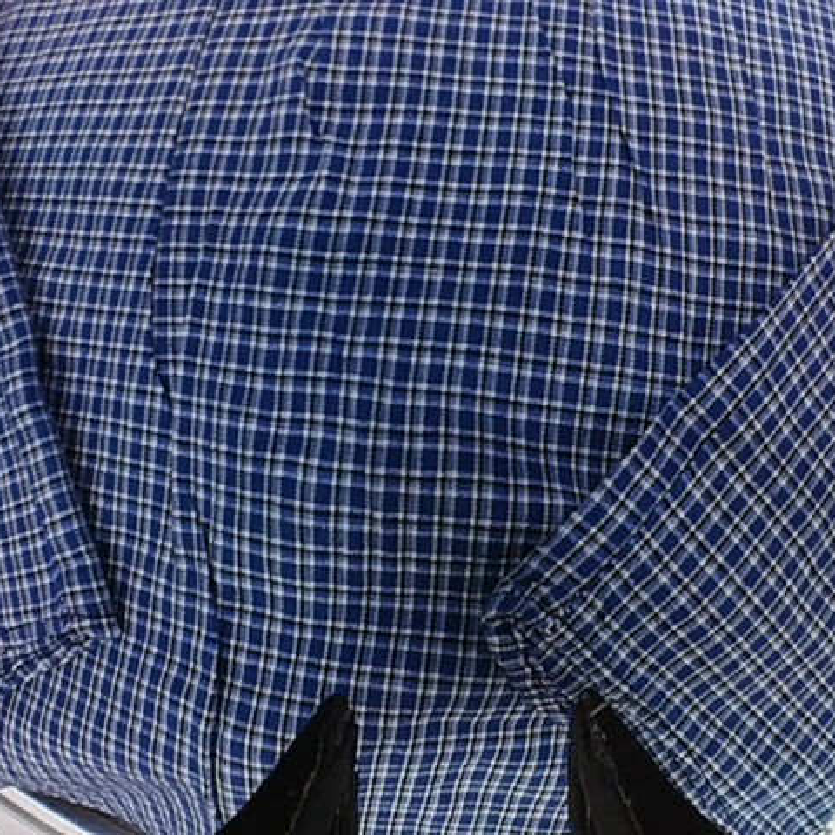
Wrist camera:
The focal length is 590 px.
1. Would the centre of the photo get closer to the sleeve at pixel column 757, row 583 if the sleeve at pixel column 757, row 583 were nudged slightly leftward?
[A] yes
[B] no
[A]
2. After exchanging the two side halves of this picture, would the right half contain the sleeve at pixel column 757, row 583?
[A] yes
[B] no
[B]
